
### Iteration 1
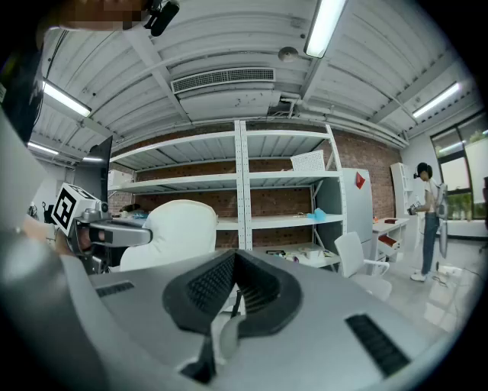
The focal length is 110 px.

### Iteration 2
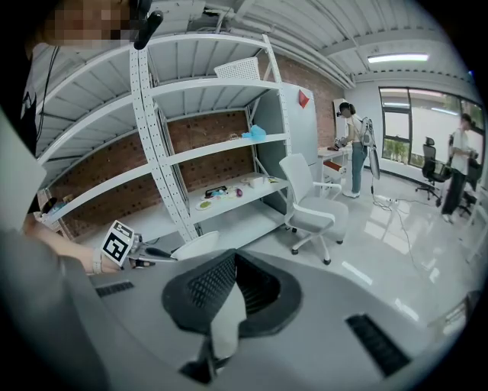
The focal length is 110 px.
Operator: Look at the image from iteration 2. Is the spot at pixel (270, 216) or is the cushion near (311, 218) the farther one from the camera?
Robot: Probably the spot at pixel (270, 216).
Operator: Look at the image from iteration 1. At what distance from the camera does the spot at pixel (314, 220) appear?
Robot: I'd estimate 873 mm.
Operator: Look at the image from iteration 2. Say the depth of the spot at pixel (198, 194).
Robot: It's 1135 mm away.
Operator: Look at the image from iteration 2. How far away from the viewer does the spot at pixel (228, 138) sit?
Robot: 1296 mm.
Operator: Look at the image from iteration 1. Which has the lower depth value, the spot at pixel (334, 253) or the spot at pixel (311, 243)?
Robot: It's the spot at pixel (334, 253).
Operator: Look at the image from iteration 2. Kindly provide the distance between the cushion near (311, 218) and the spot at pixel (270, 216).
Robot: 536 mm or so.
